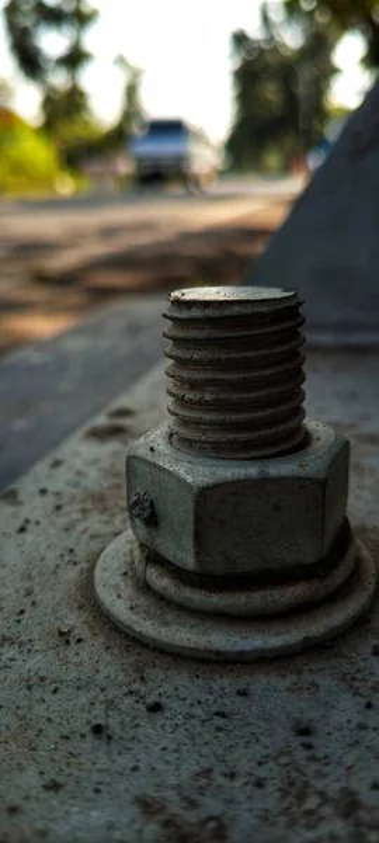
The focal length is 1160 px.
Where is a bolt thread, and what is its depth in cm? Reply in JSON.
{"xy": [236, 373], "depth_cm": 20.5}
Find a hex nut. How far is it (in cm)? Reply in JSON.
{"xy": [239, 503], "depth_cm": 20.3}
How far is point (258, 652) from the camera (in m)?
0.198
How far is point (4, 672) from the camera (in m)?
0.199
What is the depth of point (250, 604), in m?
0.203
